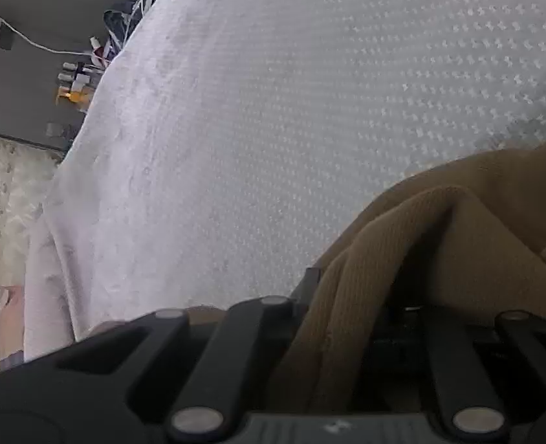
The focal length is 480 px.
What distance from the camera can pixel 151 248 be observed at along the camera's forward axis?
411mm

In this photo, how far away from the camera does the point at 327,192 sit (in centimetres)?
20.1

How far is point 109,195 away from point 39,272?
0.741 ft

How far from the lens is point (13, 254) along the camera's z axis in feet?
3.418

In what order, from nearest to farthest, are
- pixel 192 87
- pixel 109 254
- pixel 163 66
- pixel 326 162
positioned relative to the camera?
1. pixel 326 162
2. pixel 192 87
3. pixel 163 66
4. pixel 109 254

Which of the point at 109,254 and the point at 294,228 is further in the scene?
the point at 109,254

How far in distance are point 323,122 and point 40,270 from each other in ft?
2.173

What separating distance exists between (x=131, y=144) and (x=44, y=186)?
75.9 cm

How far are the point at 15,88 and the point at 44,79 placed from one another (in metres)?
0.101

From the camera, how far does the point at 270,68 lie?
26.1 centimetres

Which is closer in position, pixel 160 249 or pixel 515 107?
pixel 515 107

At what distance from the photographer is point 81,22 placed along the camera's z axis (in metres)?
1.326

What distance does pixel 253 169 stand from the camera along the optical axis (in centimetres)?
26.1

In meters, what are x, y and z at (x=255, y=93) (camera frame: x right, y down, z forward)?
(-0.011, -0.074, 0.274)

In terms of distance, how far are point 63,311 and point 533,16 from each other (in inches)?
28.57

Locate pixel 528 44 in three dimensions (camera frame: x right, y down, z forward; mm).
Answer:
(73, -51, 119)

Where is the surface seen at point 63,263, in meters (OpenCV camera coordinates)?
(-0.335, 0.070, 0.721)

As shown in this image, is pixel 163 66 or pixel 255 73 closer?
pixel 255 73

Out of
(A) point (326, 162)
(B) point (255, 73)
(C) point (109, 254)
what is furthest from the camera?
(C) point (109, 254)

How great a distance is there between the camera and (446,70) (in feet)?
0.487

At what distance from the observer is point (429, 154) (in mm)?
153

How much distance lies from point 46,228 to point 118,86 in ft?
0.996

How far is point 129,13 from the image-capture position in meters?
1.197
